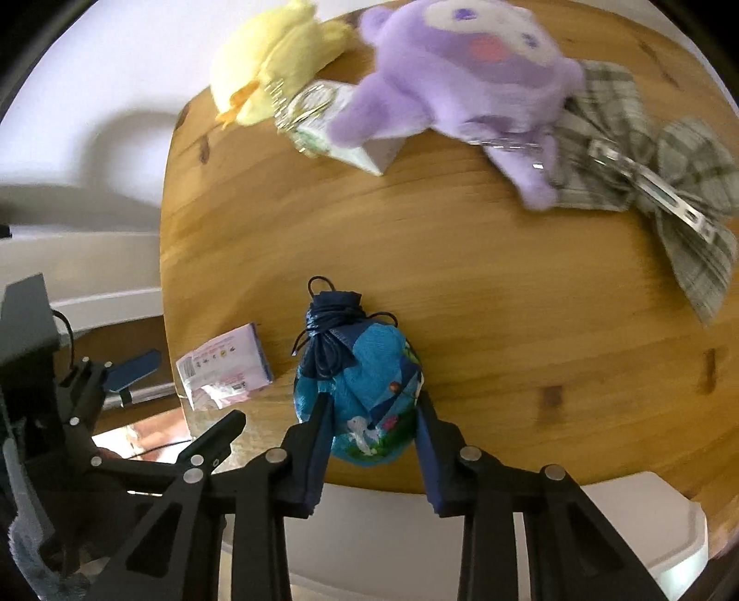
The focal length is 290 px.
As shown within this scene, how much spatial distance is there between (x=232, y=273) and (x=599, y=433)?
287mm

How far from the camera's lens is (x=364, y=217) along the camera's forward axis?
0.167 m

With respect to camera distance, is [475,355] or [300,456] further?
[475,355]

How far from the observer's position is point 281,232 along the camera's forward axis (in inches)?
7.57

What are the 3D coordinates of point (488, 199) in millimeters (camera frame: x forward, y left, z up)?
(138, -66, 64)

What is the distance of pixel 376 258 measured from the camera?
165mm

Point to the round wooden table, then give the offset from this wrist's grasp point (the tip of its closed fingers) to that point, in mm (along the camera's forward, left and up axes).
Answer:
(484, 295), offset (13, -60, 47)

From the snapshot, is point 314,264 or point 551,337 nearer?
point 551,337

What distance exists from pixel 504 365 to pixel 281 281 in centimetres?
15.4

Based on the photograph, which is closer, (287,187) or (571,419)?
(571,419)

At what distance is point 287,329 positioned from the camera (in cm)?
19.2

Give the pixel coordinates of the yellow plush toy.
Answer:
(272, 78)

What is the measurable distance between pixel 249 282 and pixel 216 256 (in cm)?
5.2

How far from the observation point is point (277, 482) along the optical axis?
67 millimetres

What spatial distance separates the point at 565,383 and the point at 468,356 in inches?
2.34

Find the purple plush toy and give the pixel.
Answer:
(462,78)

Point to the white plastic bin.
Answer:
[638,522]

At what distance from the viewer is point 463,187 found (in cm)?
14.3

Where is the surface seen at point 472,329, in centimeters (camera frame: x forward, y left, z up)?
(14.6, -5.5, -0.7)

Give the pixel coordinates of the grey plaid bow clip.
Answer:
(656, 185)

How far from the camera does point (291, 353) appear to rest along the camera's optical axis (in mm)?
191

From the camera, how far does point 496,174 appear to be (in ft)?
0.439
